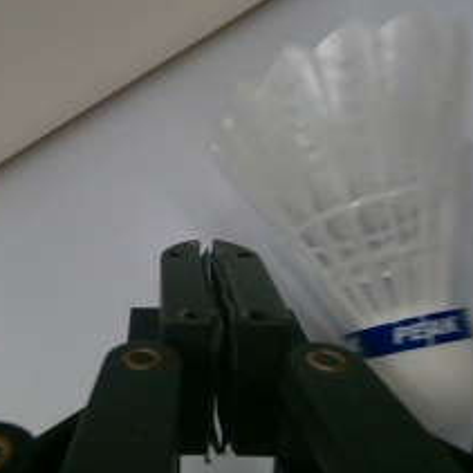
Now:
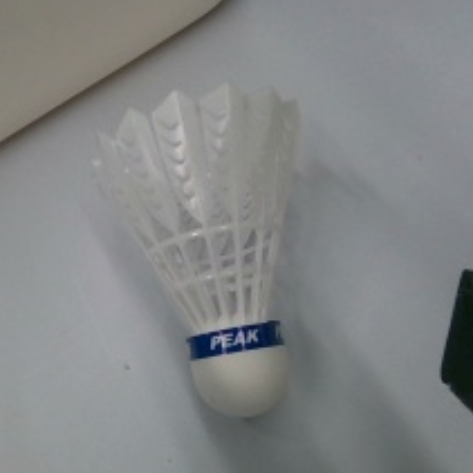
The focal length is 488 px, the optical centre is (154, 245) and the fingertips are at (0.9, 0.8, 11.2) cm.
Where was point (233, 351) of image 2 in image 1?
[422, 345]
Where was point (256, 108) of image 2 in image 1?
[442, 39]
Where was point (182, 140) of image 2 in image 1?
[357, 80]
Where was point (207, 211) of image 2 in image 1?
[387, 169]
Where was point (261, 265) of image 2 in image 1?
[445, 237]
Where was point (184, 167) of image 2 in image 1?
[359, 114]
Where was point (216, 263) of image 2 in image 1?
[397, 235]
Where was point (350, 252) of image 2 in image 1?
out of view
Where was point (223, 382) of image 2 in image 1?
[416, 383]
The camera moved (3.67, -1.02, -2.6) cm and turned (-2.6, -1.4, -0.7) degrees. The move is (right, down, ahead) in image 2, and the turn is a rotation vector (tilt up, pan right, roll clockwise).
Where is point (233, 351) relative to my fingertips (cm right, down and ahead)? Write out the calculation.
Match in image 1: (422, 345)
Lens distortion: small
With the camera's turn undone = (422, 345) rotated by (2.6, 1.4, 0.7) degrees = (434, 327)
Parallax in x = 434 - 233 = 201 px
Pixels from centre = 434 - 154 = 280 px
Depth = (focal length · move right - pixels from centre · move ahead) / parallax = (488 · 3.67 - 280 · (-2.6)) / 201 = (1790.96 - (-728)) / 201 = 2518.96 / 201 = 12.5 cm
Right of the camera = (x - centre x) · depth / focal length = (233 - 154) · 12.5 / 488 = 2.0 cm
Down from the camera = (y - centre y) · depth / focal length = (351 - 245) · 12.5 / 488 = 2.7 cm
From the fingertips = (right, down, depth) - fingertips = (2.0, 2.7, 12.5) - (0.9, 0.8, 11.2) = (1.1, 1.9, 1.3) cm
Is that point where the fingertips would close? no
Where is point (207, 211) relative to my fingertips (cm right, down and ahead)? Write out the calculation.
Match in image 1: (387, 169)
Lens distortion: small
With the camera's turn undone = (387, 169) rotated by (2.6, 1.4, 0.7) degrees = (405, 148)
Parallax in x = 405 - 207 = 198 px
Pixels from centre = 405 - 154 = 251 px
Depth = (focal length · move right - pixels from centre · move ahead) / parallax = (488 · 3.67 - 251 · (-2.6)) / 198 = (1790.96 - (-652.6)) / 198 = 2443.56 / 198 = 12.3 cm
Right of the camera = (x - centre x) · depth / focal length = (207 - 154) · 12.3 / 488 = 1.3 cm
Down from the camera = (y - centre y) · depth / focal length = (211 - 245) · 12.3 / 488 = -0.9 cm
From the fingertips = (right, down, depth) - fingertips = (1.3, -0.9, 12.3) - (0.9, 0.8, 11.2) = (0.4, -1.7, 1.1) cm
Is that point where the fingertips would close? no
